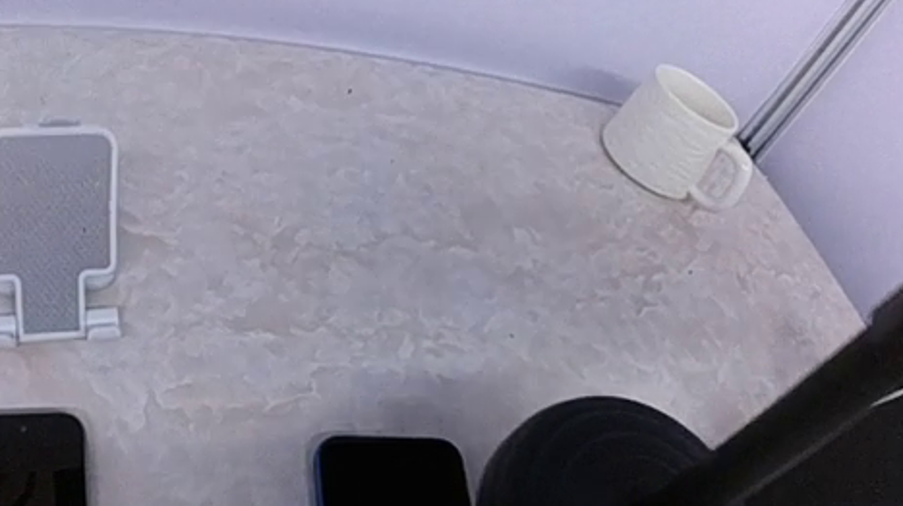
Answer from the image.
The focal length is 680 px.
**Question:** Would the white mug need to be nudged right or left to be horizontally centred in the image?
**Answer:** Left.

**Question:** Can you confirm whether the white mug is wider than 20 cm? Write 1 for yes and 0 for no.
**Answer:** 0

